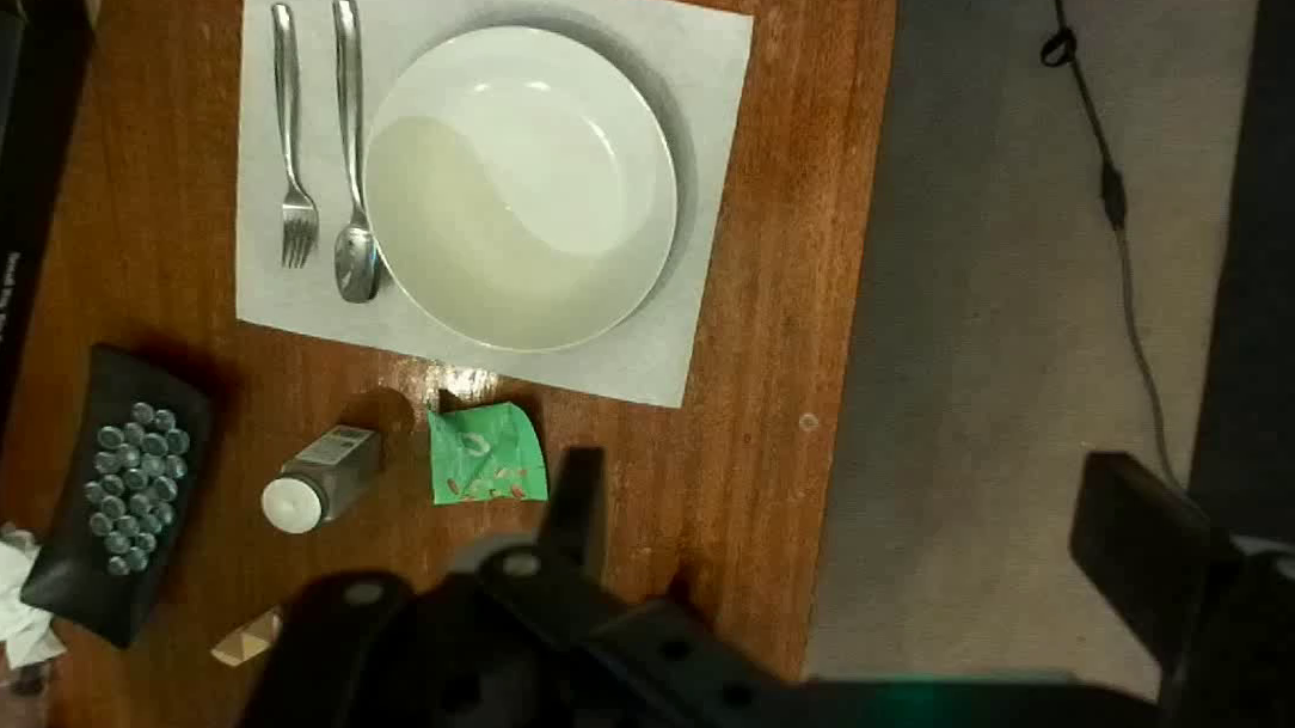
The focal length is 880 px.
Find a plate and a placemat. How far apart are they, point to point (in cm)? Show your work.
Plate: at (522, 193), depth ≈ 62.2 cm
Placemat: at (642, 355), depth ≈ 65.3 cm
Gap in the image plane ≈ 14.2 cm
Depth gap = 65.3 - 62.2 = 3.1 cm
Total distance = sqrt(gap in the image plane^2 + depth gap^2) = sqrt(14.2^2 + 3.1^2) = 14.5 cm
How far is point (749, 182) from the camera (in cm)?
60.9
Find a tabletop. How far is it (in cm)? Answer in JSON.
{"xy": [749, 479], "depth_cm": 67.4}
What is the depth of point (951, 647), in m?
1.534
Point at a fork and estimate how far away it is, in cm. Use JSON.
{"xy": [292, 144], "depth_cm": 63.4}
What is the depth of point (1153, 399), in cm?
137.3
